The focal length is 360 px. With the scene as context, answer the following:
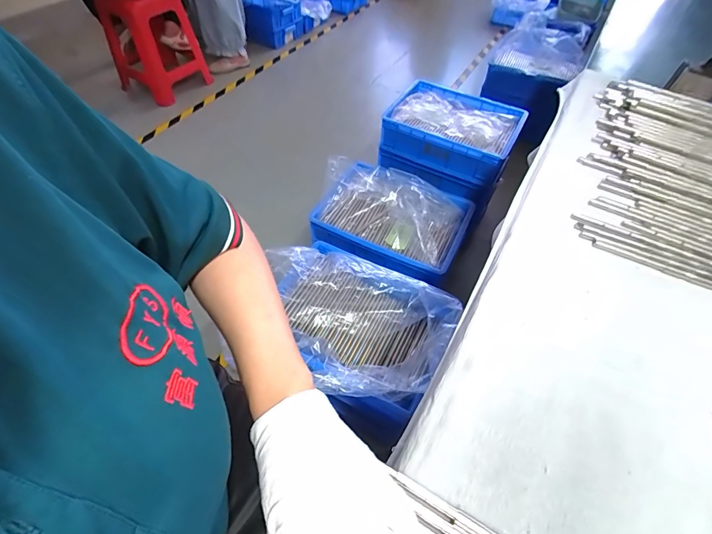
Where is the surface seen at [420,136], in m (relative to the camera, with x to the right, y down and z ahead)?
(0.201, -0.404, 1.125)

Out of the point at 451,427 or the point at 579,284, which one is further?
the point at 579,284

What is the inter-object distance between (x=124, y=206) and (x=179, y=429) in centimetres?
13.6

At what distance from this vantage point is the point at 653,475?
0.272 m

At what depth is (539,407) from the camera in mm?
297

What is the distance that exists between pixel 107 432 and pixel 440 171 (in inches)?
45.28

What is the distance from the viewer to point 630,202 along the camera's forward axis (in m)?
0.439

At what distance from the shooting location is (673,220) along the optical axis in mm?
419

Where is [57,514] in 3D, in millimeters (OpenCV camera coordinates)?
(-109, 91, 133)

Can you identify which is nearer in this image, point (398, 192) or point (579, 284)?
point (579, 284)

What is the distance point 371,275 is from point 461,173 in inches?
19.95

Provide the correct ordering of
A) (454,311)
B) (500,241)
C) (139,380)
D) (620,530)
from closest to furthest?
(139,380)
(620,530)
(500,241)
(454,311)

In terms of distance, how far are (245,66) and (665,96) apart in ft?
7.084

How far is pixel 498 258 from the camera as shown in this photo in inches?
15.21

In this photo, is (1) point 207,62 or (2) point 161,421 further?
(1) point 207,62

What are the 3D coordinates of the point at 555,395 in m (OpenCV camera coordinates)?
(0.167, 0.108, 0.304)

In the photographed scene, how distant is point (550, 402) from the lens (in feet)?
0.986

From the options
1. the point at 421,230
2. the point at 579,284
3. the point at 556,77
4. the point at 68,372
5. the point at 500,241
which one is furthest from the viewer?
the point at 556,77

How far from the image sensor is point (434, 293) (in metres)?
0.851

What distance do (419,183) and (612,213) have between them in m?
0.664

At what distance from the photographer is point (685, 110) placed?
1.656 feet

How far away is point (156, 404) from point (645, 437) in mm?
351

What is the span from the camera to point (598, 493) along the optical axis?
26.3cm
